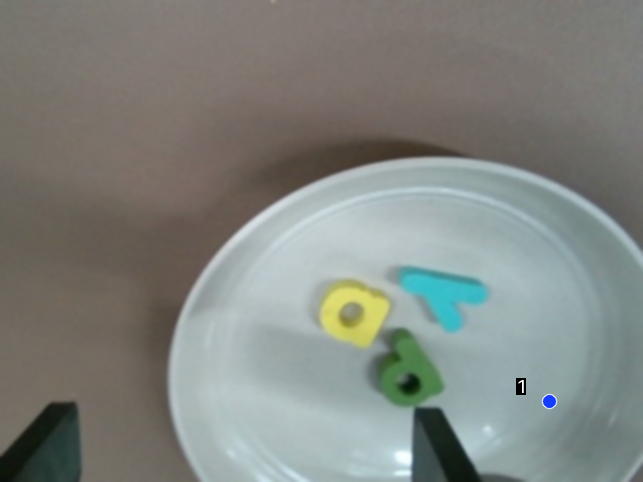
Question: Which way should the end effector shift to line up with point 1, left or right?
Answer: For point 1, it's right.

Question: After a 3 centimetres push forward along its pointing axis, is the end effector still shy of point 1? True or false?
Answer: true

